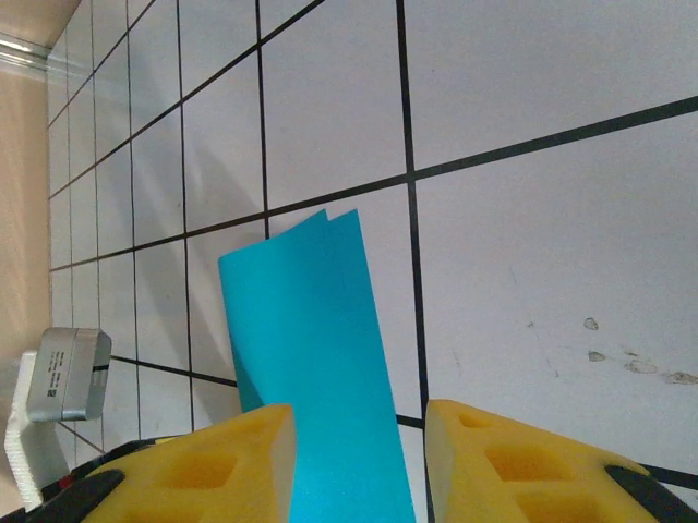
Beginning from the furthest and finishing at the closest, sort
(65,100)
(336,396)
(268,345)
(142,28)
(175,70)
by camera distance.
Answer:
(65,100) > (142,28) > (175,70) > (268,345) > (336,396)

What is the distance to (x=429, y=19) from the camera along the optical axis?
0.170 m

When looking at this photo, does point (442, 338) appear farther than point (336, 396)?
No

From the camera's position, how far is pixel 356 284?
0.647ft

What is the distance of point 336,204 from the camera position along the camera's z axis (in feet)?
0.676

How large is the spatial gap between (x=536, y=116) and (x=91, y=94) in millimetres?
493

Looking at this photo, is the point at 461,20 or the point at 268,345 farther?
the point at 268,345

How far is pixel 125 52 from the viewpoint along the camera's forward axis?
39.5cm

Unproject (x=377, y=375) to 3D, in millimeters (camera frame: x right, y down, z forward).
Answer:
(13, 48, 188)

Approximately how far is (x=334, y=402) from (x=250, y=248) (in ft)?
0.333

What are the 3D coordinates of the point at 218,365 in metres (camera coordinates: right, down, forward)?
(-0.085, 0.065, 0.281)

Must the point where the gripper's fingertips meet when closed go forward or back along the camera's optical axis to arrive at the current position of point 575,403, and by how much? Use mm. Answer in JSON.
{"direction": "forward", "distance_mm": 41}

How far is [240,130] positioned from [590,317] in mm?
217

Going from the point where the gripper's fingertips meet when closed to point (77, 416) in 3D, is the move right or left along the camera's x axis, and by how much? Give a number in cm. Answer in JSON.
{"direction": "left", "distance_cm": 12.9}

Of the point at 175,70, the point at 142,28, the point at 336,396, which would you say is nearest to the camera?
the point at 336,396

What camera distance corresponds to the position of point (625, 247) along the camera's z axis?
0.124 metres

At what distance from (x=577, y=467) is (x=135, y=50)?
0.445 m

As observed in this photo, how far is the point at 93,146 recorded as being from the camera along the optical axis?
0.461 metres

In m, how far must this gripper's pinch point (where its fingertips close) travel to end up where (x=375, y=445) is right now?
0.107

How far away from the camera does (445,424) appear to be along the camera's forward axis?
77 mm

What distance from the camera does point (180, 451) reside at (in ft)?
0.232

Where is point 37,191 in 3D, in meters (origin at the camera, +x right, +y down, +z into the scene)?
(-0.463, -0.112, 0.635)

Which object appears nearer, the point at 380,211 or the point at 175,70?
the point at 380,211

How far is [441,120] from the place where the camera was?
167 mm

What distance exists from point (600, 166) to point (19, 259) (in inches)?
29.04

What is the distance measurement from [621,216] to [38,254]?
0.738 m

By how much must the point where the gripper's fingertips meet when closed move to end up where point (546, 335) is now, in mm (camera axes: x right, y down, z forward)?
(62, -12, 46)
